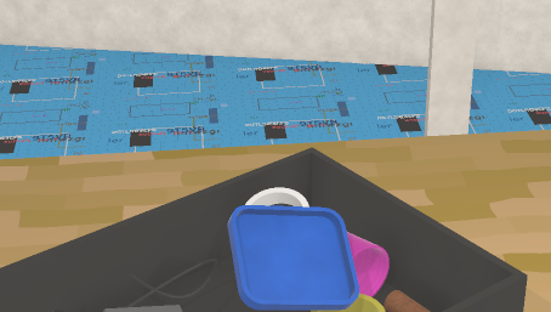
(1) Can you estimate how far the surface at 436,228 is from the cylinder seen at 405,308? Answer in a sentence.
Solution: Between the cylinder seen at 405,308 and the surface at 436,228, the distance is 0.11 metres.
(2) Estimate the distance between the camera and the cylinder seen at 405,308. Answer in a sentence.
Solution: The camera sees the cylinder seen at 405,308 at a depth of 1.40 metres.
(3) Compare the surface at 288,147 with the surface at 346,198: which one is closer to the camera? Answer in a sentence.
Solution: Looking at the surface at 288,147 and the surface at 346,198, the camera sits closer to the surface at 346,198.
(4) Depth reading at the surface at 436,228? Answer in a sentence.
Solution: The depth of the surface at 436,228 is 1.40 metres.
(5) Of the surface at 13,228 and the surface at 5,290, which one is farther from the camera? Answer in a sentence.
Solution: Of the surface at 5,290 and the surface at 13,228, the camera is farther from the surface at 13,228.
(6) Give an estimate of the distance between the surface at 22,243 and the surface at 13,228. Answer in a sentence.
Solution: The surface at 22,243 and the surface at 13,228 are 0.04 metres apart.
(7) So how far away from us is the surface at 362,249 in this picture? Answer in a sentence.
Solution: Seen from the camera, the surface at 362,249 lies at a depth of 1.41 metres.
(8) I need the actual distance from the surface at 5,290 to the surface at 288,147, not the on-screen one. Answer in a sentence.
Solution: The distance separating the surface at 5,290 and the surface at 288,147 is roughly 0.63 metres.
